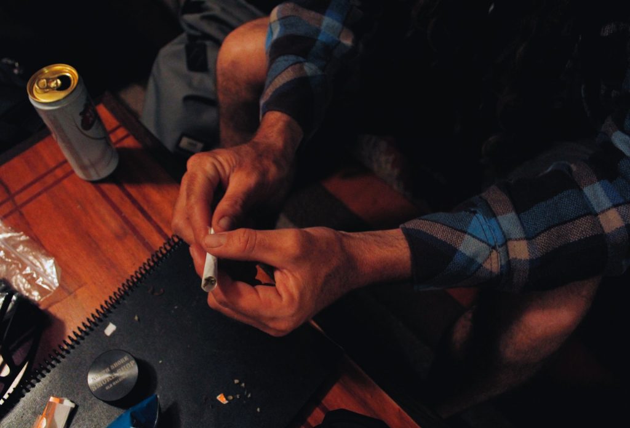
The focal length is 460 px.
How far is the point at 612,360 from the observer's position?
1.20 m

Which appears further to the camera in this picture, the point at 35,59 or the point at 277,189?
the point at 35,59

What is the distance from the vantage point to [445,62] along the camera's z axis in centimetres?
103

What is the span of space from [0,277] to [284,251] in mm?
469

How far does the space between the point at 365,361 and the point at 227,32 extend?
3.54ft

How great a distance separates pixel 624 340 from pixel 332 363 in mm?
897

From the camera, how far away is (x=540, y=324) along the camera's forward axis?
2.79 feet

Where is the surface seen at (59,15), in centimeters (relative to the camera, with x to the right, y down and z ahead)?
(-79, -61, 142)

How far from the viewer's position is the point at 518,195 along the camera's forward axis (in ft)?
2.50

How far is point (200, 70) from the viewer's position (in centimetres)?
137

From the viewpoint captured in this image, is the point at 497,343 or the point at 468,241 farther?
the point at 497,343

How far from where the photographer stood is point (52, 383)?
641 mm

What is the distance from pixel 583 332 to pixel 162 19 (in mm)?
1693

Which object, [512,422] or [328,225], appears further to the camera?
[328,225]

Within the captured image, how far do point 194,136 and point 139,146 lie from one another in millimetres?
509

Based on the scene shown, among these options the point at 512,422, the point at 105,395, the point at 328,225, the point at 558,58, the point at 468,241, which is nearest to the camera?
the point at 105,395

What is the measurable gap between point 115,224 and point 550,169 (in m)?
0.76

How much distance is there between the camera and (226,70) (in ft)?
3.72

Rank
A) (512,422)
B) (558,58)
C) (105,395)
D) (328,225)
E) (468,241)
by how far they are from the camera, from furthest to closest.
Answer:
(328,225), (512,422), (558,58), (468,241), (105,395)

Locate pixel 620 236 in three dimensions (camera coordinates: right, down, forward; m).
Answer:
(0.47, 0.03, 0.71)

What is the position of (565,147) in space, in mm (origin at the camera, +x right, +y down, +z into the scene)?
(531, -141, 979)

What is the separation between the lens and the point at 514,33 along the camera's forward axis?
0.90 m

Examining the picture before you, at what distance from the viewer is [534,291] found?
81 cm
